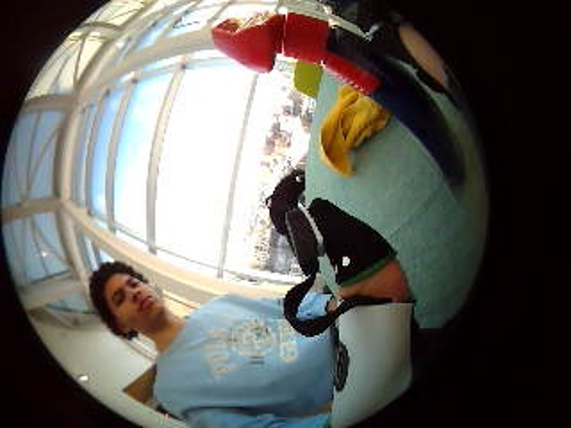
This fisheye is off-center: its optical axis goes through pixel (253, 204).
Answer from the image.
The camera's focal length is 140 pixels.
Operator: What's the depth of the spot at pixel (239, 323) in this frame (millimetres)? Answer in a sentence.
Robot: Along the camera's viewing axis, the spot at pixel (239, 323) is 339 millimetres out.
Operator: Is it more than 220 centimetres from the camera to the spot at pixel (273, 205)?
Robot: No.
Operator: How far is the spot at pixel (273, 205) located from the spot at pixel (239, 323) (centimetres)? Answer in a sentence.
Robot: The estimated distance from the spot at pixel (239, 323) to the spot at pixel (273, 205) is 68.0 centimetres.
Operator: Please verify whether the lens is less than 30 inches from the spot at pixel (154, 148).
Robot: No.
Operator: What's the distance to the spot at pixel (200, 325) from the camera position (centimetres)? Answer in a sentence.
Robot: The spot at pixel (200, 325) sits 33.4 centimetres from the camera.
